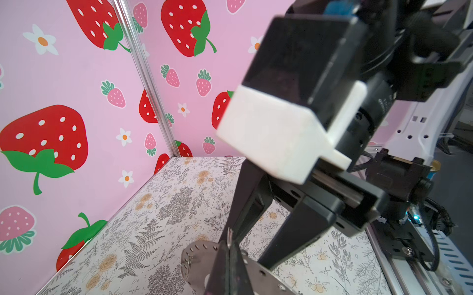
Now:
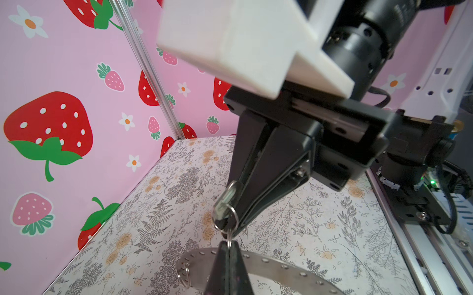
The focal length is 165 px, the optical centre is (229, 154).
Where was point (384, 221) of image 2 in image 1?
[373, 255]
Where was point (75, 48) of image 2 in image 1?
[82, 65]
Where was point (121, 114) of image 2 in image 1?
[119, 129]
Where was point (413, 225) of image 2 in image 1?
[400, 260]
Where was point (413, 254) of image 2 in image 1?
[401, 290]
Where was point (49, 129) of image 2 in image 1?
[44, 141]
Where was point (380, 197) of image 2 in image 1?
[369, 230]
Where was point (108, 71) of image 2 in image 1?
[111, 88]
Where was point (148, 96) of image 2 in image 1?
[147, 113]
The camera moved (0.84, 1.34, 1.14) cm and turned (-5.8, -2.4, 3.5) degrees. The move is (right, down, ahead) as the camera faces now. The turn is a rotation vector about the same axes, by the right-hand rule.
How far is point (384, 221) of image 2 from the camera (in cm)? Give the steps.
Same point in image 1: (373, 255)
Lens distortion: small, but non-square pixels can throw off triangulation
Depth ≈ 31.6 cm
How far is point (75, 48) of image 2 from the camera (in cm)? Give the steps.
Same point in image 1: (82, 65)
Lens distortion: small, but non-square pixels can throw off triangulation
Depth ≈ 48.4 cm
